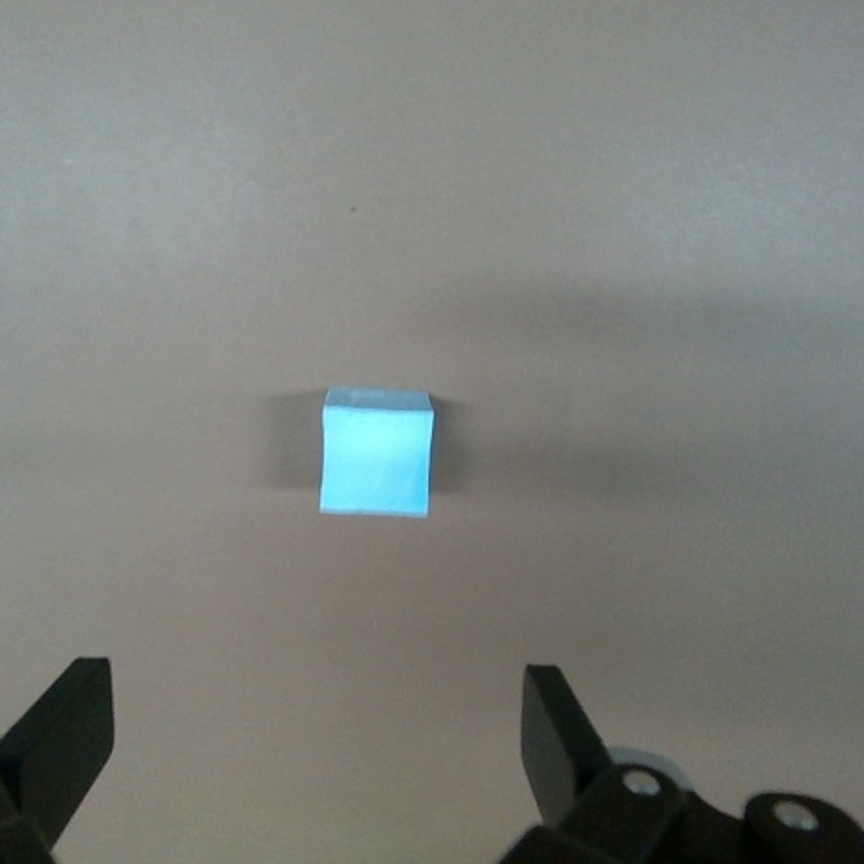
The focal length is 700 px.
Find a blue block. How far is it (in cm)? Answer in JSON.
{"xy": [378, 431], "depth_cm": 37.5}
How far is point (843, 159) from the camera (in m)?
0.39
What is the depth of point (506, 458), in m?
0.44
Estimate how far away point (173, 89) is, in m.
0.39
